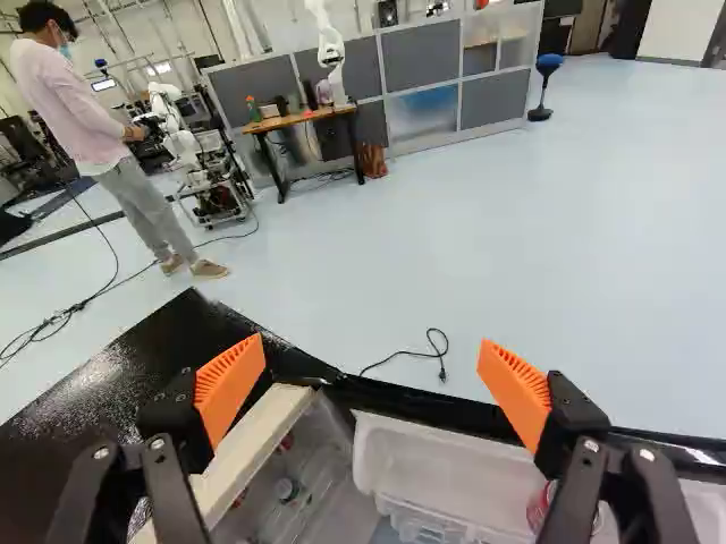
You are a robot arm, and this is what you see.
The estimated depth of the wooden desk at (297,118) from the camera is 2.6 meters.
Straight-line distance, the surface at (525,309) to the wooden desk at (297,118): 2.5 meters.
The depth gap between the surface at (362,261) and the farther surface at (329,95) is 0.7 meters.
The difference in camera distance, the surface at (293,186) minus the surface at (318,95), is 0.5 meters.
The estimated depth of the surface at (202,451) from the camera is 0.1 meters.
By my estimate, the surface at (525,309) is 1.4 meters from the camera.
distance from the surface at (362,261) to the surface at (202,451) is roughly 1.8 meters
